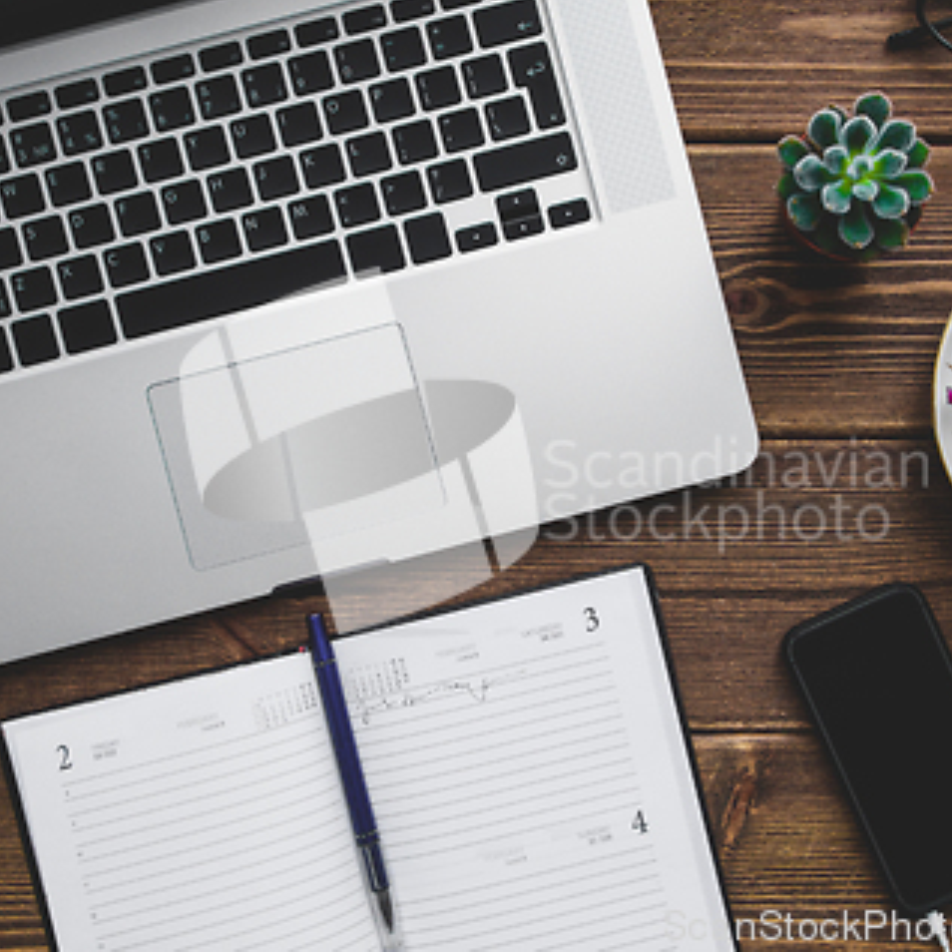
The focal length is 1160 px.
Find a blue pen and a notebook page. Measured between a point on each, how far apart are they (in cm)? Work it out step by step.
Blue pen: at (351, 779), depth ~ 45.4 cm
Notebook page: at (534, 776), depth ~ 46.8 cm
Offset in the image plane ~ 7.1 cm
Depth offset = 46.8 - 45.4 = 1.4 cm
Total distance = sqrt(offset in the image plane**2 + depth offset**2) = sqrt(7.1**2 + 1.4**2) = 7.2 cm
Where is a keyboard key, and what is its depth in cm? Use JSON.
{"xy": [229, 288], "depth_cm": 45.3}
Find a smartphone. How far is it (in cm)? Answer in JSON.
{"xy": [908, 746], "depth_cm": 48.3}
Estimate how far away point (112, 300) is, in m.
0.453
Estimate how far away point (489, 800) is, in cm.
46.6
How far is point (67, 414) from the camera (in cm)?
45.4
